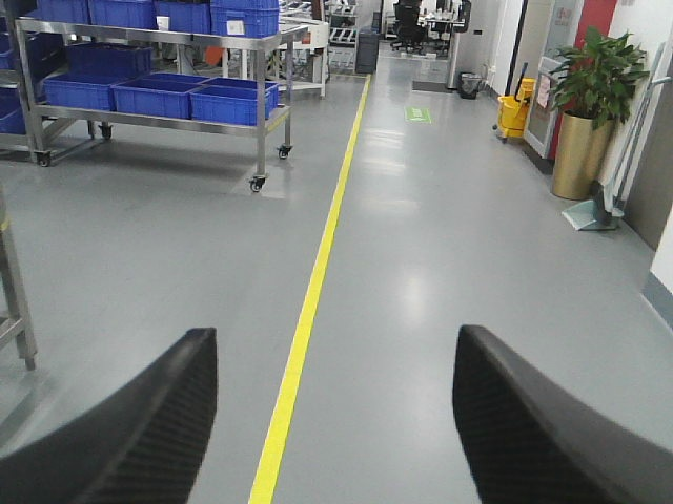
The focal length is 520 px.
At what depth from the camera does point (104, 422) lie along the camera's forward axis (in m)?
0.080

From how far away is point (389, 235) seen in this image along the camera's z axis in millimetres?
2718

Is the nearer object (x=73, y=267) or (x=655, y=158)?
(x=73, y=267)

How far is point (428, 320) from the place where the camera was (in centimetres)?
201.9

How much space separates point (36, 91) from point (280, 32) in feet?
5.018

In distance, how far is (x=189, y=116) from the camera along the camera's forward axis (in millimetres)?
3128

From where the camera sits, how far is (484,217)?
303.8 cm

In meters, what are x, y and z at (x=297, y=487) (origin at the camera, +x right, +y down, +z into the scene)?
(-0.095, 0.630, 1.296)

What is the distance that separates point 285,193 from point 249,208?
33.1cm

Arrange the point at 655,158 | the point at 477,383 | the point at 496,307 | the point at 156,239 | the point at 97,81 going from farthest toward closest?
the point at 97,81 > the point at 655,158 > the point at 156,239 > the point at 496,307 > the point at 477,383

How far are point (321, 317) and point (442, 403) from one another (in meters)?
0.578

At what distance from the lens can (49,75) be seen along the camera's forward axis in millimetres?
3374

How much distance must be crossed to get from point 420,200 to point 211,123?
4.415ft

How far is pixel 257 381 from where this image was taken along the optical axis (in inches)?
64.51

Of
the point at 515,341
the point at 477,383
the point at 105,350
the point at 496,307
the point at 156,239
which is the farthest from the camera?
the point at 156,239

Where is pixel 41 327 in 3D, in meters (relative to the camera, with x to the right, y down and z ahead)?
(-1.022, 0.323, 1.821)

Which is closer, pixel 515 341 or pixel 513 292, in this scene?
pixel 515 341

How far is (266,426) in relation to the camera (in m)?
1.471

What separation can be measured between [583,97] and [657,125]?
46.9 centimetres

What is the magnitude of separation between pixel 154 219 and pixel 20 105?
1.518 m

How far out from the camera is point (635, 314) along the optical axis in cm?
217.3

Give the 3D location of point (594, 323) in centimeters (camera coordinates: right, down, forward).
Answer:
(103.1, 35.8, 208.4)

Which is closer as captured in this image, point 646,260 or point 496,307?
point 496,307
